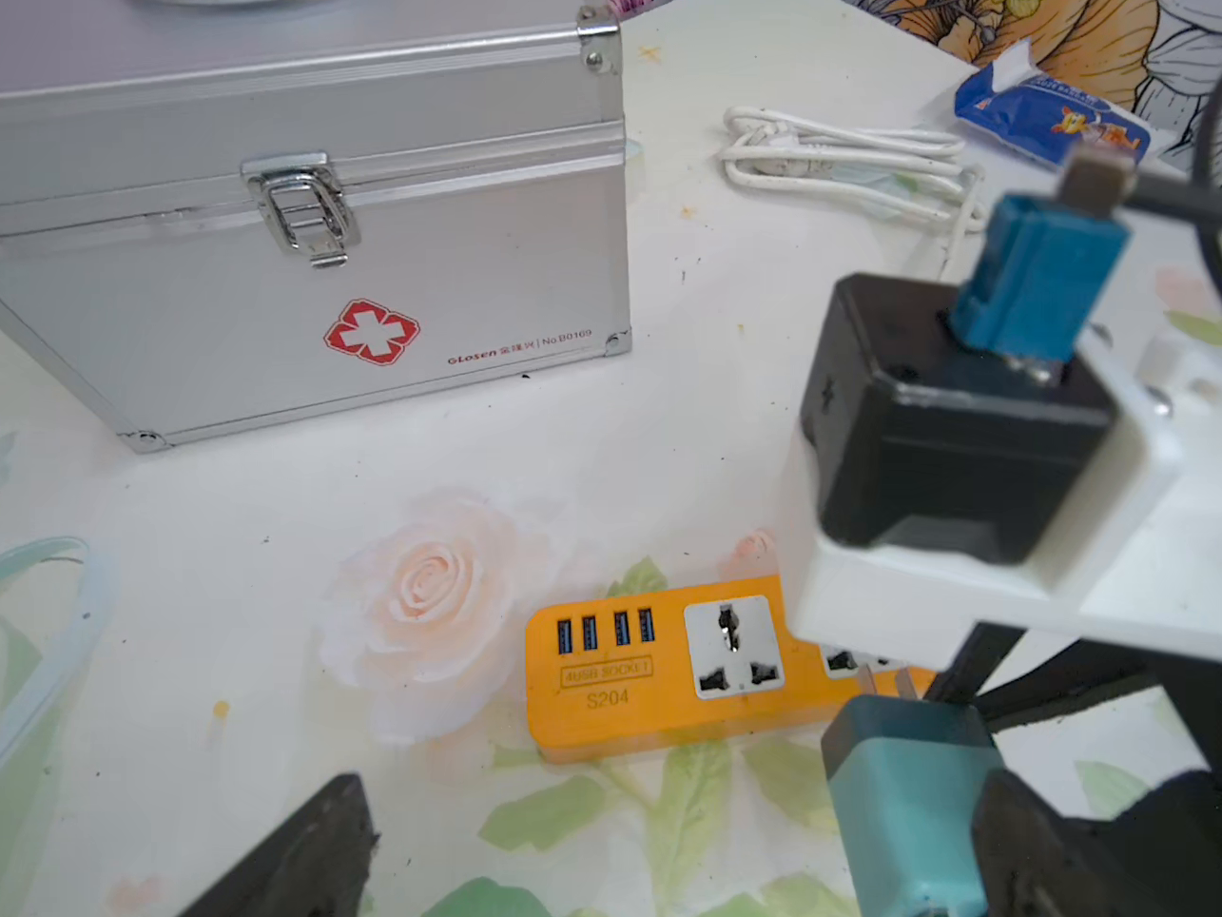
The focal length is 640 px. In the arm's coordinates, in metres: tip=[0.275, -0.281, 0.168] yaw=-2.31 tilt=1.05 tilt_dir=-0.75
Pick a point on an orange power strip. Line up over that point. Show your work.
Orange power strip: at (664, 669)
Spot straight below the gripper: (667, 866)
Gap right in the picture ≈ -0.003 m
Gap up in the picture ≈ 0.058 m
Picture right, in the arm's axes = (cos(yaw), sin(yaw)) = (cos(-2.31), sin(-2.31)) = (-0.674, -0.739)
Picture up, in the arm's axes = (-sin(yaw), cos(yaw)) = (0.739, -0.674)
Move = gap right · picture right + gap up · picture up = -0.003 · (-0.674, -0.739) + 0.058 · (0.739, -0.674) = (0.045, -0.037) m
New position = tip + move = (0.275, -0.281) + (0.045, -0.037) = (0.320, -0.318) m
Length of the move = √(0.045² + (-0.037)²) = 0.058 m
Lined up already (within 0.02 m)? 0.058 ≥ 0.02, so no
